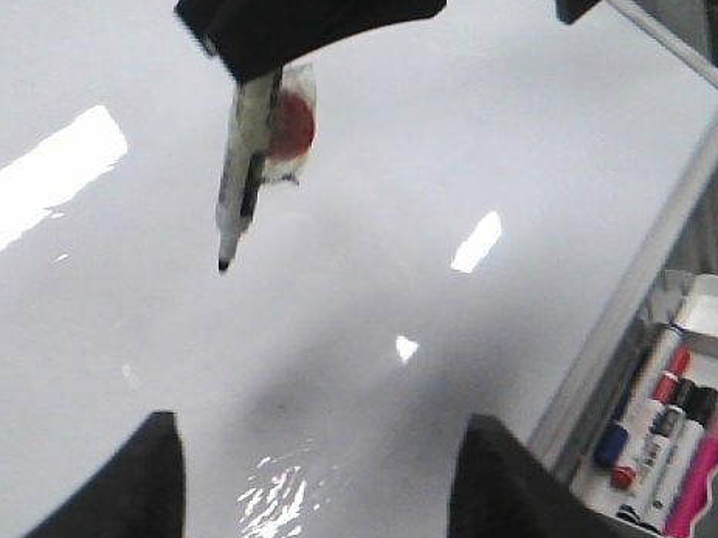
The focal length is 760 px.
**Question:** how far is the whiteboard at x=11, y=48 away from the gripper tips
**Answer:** roughly 35.7 centimetres

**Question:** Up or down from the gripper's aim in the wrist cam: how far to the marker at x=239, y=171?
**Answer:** up: 0.5 centimetres

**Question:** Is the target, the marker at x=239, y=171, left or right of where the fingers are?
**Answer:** left

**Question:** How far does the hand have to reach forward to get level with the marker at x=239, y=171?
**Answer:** roughly 15.7 centimetres

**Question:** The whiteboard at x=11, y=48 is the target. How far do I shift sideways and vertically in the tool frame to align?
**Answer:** left: 15.7 centimetres; up: 2.9 centimetres

